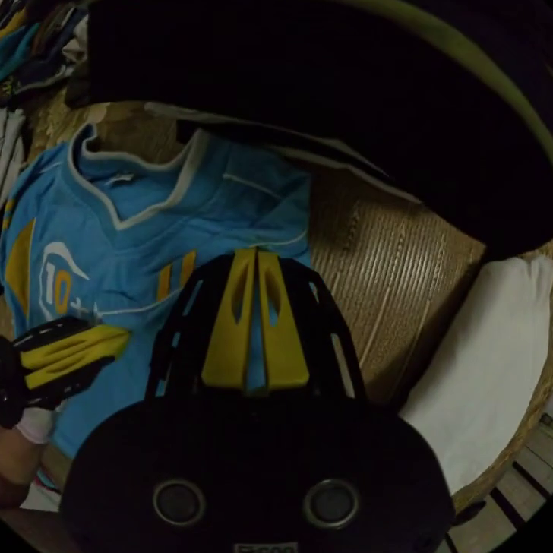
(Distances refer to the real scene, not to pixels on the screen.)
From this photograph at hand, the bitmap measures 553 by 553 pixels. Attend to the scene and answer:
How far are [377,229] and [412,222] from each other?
0.051m

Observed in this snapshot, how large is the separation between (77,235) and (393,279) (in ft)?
1.432

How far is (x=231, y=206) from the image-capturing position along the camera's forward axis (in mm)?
201

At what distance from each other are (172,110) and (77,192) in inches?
7.80

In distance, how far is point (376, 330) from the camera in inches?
9.62

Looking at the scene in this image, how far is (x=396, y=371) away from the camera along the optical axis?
0.821 feet

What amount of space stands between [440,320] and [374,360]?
0.110 metres

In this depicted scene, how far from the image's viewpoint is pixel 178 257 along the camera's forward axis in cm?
22.7

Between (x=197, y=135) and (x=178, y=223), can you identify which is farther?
(x=178, y=223)

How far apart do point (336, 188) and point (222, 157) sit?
13.1 cm

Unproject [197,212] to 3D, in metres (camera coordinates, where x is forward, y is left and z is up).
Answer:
(0.202, 0.081, 0.065)

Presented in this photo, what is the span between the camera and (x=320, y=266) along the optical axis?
0.237m

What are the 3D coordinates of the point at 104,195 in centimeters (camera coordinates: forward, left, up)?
(21.0, 22.4, 10.3)

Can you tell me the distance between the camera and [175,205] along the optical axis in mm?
179

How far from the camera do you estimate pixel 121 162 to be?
193mm

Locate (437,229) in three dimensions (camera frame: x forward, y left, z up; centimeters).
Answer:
(23.0, -21.0, 5.7)

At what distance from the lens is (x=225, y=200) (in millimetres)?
195

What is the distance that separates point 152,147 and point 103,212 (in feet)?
0.356

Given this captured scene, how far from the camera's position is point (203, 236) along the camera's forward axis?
22.3cm

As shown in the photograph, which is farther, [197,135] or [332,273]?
[332,273]
